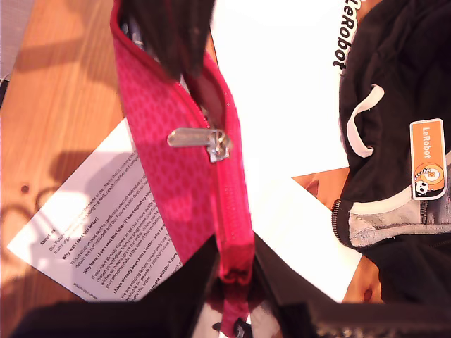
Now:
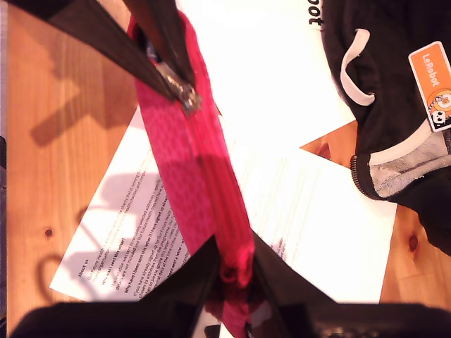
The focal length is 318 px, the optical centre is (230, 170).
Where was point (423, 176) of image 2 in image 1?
[394, 237]
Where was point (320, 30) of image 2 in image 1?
[341, 74]
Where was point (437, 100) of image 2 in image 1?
[424, 171]
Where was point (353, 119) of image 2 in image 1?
[346, 165]
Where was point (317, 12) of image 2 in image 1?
[342, 56]
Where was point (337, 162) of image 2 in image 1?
[321, 201]
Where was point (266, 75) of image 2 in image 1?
[280, 100]
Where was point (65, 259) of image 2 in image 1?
[32, 222]
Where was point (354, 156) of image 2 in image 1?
[339, 200]
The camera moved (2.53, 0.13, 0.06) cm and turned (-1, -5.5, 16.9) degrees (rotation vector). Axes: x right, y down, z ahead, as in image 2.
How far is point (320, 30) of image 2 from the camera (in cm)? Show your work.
Match in image 1: (341, 74)
Lens distortion: small
Corrected for the turn = (341, 74) rotated by (1, 5.5, -16.9) degrees = (341, 31)
Parallax in x = 341 − 320 = 21 px
Pixels from centre = 341 − 230 = 111 px
Depth = (focal length × move right − pixels from centre × move ahead) ÷ parallax = (318 × 2.53 − 111 × 0.06) ÷ 21 = (804.54 − 6.66) ÷ 21 = 797.88 ÷ 21 = 38.0 cm
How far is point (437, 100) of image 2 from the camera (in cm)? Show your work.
Match in image 1: (424, 171)
Lens distortion: small
Corrected for the turn = (424, 171) rotated by (1, 5.5, -16.9) degrees = (459, 100)
Parallax in x = 459 − 437 = 22 px
Pixels from centre = 459 − 230 = 229 px
Depth = (focal length × move right − pixels from centre × move ahead) ÷ parallax = (318 × 2.53 − 229 × 0.06) ÷ 22 = (804.54 − 13.74) ÷ 22 = 790.8 ÷ 22 = 35.9 cm
